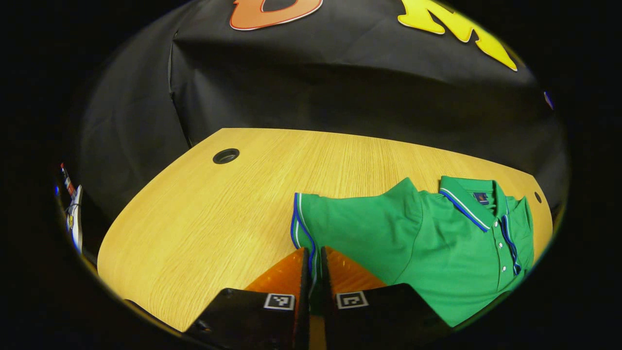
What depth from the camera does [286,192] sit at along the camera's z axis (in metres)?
0.182

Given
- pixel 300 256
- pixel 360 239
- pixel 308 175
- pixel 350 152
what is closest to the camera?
pixel 300 256

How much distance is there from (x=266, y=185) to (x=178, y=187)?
6.17 inches

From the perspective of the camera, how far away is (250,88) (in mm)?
302

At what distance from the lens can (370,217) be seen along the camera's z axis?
0.153m

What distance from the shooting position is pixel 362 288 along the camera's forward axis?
0.215 feet

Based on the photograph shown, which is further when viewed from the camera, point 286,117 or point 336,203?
point 286,117

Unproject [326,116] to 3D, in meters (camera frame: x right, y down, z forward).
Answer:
(0.036, -0.158, 0.331)

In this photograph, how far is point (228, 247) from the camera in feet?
0.401

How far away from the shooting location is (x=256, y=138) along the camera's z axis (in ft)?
0.990

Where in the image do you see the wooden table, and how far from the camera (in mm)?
(218, 218), 148 mm

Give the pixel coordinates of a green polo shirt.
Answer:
(437, 243)

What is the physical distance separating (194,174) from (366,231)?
271mm

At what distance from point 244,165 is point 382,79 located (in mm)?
315

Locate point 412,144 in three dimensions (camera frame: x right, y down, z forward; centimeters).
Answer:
(22.6, -8.5, 28.7)

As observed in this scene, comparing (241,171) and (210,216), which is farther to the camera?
(241,171)

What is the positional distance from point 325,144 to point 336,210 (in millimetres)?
157

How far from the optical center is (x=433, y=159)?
238mm

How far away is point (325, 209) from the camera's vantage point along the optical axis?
0.525 ft
